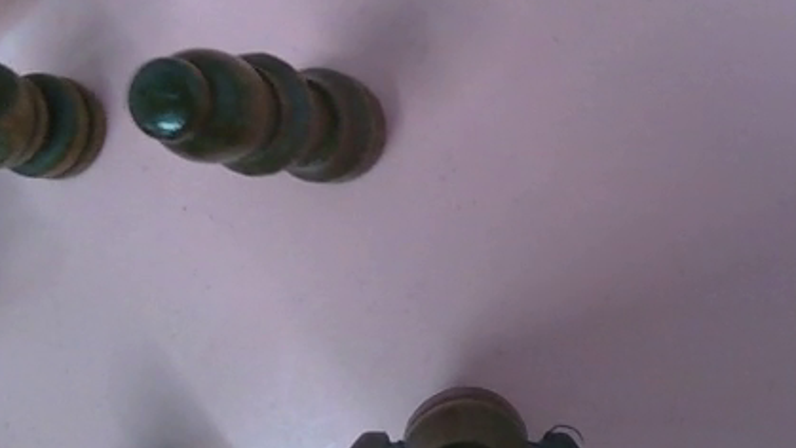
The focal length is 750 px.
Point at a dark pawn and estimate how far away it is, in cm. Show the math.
Pixel: (259, 116)
Opposite edges: (250, 174), (264, 53)
Span in the image = sqrt((264 - 250)^2 + (174 - 53)^2) = 122 px
Actual span ≈ 1.4 cm
Depth = focal length * actual span / span in the image = 750 * 1.4 / 122 = 8.6 cm
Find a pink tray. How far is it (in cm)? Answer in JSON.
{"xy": [707, 31], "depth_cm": 10.1}
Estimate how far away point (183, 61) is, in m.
0.074
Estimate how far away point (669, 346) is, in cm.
10.2
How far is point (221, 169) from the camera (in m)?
0.117
